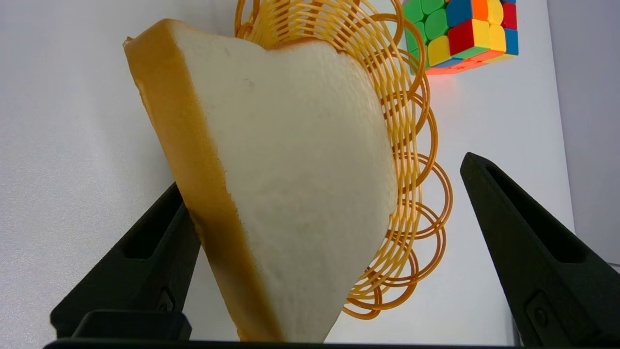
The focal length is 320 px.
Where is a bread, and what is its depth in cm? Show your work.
Position in the image: (268, 121)
Endpoints: (235, 38), (343, 304)
Size in pixels = sqrt((343 - 235)^2 + (304 - 38)^2) = 287 px
Physical size ≈ 10.5 cm
Depth = focal length * physical size / size in pixels = 320 * 10.5 / 287 = 11.7 cm
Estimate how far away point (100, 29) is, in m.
0.149
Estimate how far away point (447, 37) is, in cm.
22.1
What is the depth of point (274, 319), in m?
0.099
